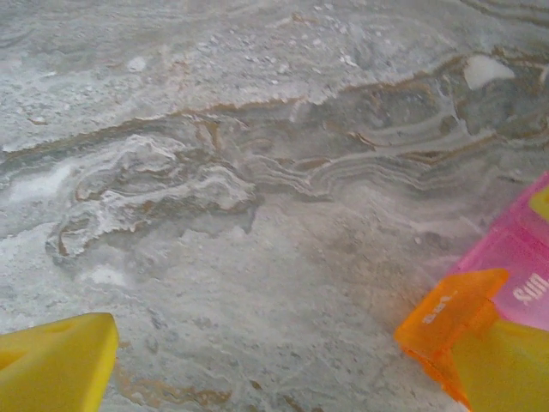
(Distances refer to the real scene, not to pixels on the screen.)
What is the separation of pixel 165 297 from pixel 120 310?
21 mm

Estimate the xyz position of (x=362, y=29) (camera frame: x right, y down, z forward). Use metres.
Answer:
(0.044, -0.092, 0.174)

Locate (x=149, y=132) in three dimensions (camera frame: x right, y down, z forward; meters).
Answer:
(-0.067, -0.038, 0.173)

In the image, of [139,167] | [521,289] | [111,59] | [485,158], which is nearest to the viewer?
[521,289]

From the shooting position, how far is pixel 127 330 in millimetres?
146

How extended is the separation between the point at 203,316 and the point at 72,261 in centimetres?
7.1

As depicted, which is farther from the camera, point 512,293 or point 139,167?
point 139,167

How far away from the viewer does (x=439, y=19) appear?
6.70 inches

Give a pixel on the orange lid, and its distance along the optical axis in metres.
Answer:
[449, 310], 0.100 metres

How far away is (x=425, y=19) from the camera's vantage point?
171mm

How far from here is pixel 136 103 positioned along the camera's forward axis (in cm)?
17.9

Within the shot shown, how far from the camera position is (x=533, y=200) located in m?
0.112

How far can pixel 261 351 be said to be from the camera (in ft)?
0.449

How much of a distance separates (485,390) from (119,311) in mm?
139

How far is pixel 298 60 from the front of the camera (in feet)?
0.570

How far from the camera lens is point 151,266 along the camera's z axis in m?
0.153

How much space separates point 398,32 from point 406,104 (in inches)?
1.67

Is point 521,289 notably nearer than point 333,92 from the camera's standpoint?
Yes
